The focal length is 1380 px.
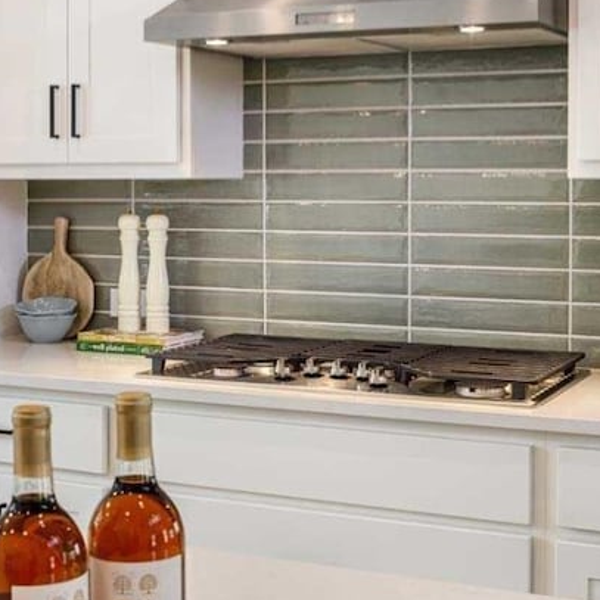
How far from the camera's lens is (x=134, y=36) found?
3248mm

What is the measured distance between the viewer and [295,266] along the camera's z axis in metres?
3.49

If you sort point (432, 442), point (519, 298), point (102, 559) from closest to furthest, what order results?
point (102, 559)
point (432, 442)
point (519, 298)

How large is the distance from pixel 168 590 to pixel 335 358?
2103 millimetres

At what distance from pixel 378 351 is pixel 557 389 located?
1.62 feet

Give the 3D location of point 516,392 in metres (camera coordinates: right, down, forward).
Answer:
(0.42, 0.18, 2.67)

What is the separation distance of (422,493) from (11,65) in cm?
154

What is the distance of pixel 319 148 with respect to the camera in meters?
3.44

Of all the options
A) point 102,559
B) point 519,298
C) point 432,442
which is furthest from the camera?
point 519,298

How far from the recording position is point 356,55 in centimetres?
338

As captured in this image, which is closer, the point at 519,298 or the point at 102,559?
the point at 102,559

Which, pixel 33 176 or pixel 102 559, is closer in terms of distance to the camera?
pixel 102 559

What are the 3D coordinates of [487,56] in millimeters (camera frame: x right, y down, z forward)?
(435, -566, 3238)

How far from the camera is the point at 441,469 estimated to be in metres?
2.67

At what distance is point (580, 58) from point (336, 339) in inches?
38.7

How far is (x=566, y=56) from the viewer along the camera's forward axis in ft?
10.4

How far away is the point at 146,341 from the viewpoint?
3.36 metres

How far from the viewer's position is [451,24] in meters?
2.73

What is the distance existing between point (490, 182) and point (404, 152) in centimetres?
23

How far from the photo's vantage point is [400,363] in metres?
2.92

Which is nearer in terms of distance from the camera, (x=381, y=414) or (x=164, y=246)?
(x=381, y=414)

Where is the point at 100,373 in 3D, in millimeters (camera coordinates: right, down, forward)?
(-447, 166, 3093)

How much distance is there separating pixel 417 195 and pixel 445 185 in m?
0.07
